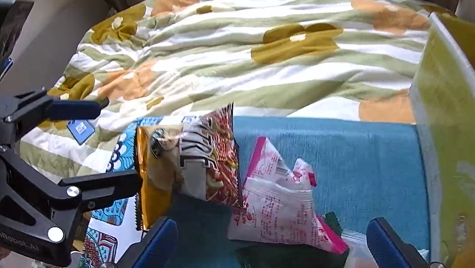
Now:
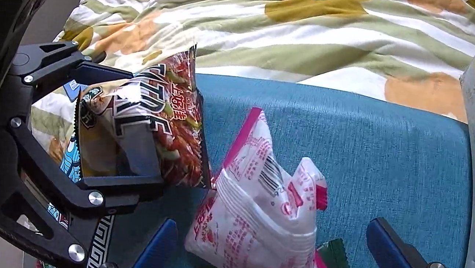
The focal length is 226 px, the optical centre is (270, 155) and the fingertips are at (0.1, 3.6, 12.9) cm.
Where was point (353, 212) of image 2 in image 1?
[338, 194]
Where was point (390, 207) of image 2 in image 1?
[364, 188]
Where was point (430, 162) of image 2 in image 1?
[389, 155]
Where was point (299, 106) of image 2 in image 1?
[293, 132]
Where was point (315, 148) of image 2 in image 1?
[307, 157]
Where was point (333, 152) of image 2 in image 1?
[320, 158]
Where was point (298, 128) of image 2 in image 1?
[294, 146]
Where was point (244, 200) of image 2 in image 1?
[268, 185]
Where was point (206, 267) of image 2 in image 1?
[246, 247]
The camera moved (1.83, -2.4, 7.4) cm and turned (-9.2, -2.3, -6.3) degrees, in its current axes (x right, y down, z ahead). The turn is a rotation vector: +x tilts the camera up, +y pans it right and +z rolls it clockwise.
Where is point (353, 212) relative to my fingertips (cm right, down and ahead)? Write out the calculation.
In image 1: (338, 194)
Lens distortion: small
Without the rotation = (338, 194) rotated by (9.2, 2.3, 6.3) degrees = (344, 165)
Disparity in y = 165 − 212 = -47 px
Pixels from centre = 165 − 155 = 10 px
Depth = (focal length × move down − pixels from centre × move ahead) ÷ disparity = (226 × (-2.4) − 10 × 7.4) ÷ (-47) = (-542.4 − 74) ÷ (-47) = -616.4 ÷ (-47) = 13.1 cm
Right of the camera ≈ 5.2 cm
Down from the camera ≈ 3.5 cm
Offset = (right, down, depth) − fingertips = (5.2, 3.5, 13.1) − (0.1, 3.6, 12.9) = (5.1, -0.1, 0.2) cm
Is that point where the fingertips would close? no
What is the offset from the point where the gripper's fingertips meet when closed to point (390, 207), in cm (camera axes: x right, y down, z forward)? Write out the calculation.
In image 1: (364, 188)
Lens distortion: large, but it mostly cancels out here
Without the rotation = (364, 188) rotated by (9.2, 2.3, 6.3) degrees = (371, 162)
Disparity in y = 162 − 207 = -45 px
Pixels from centre = 162 − 155 = 7 px
Depth = (focal length × move down − pixels from centre × move ahead) ÷ disparity = (226 × (-2.4) − 7 × 7.4) ÷ (-45) = (-542.4 − 51.8) ÷ (-45) = -594.2 ÷ (-45) = 13.2 cm
Right of the camera ≈ 8.0 cm
Down from the camera ≈ 3.5 cm
Offset = (right, down, depth) − fingertips = (8.0, 3.5, 13.2) − (0.1, 3.6, 12.9) = (7.9, -0.1, 0.3) cm
Is that point where the fingertips would close? no
